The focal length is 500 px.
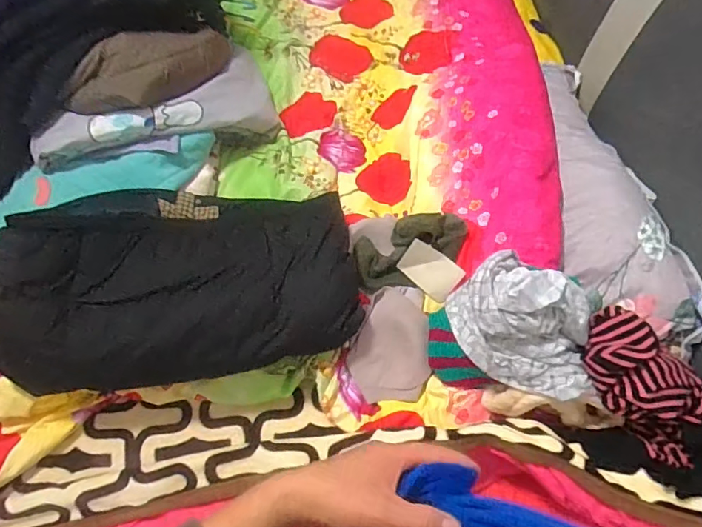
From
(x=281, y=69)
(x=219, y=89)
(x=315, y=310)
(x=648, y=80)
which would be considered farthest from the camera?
(x=281, y=69)

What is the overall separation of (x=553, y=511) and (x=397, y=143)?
0.794m

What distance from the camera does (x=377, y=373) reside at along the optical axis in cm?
89.7

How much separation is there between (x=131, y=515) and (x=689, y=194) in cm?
108.6

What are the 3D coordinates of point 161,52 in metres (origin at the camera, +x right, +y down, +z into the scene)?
(-0.374, -0.418, 0.987)

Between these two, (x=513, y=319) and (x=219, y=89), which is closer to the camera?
(x=513, y=319)

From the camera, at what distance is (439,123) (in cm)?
108.5

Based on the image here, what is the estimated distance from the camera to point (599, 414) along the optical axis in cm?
82.1

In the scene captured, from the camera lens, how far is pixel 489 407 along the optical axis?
33.08 inches

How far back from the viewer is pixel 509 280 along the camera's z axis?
733 millimetres

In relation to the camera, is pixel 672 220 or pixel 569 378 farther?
pixel 672 220

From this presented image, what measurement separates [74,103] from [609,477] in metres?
1.122

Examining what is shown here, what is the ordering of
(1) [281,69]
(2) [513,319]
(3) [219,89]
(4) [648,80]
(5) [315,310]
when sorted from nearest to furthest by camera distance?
1. (2) [513,319]
2. (5) [315,310]
3. (4) [648,80]
4. (3) [219,89]
5. (1) [281,69]

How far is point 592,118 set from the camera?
1114 mm

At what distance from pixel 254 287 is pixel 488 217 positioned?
1.447 ft

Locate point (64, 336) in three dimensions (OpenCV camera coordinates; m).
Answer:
(-0.497, 0.126, 0.863)

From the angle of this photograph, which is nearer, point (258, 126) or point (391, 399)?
point (391, 399)

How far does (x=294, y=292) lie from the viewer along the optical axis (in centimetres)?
82.2

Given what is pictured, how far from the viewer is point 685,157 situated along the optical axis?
848mm

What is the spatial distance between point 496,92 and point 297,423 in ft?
2.514

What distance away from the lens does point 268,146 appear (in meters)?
1.157

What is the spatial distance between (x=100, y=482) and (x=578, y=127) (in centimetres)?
113.2

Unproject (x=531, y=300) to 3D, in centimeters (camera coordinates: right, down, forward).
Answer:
(25.7, 5.2, 71.2)
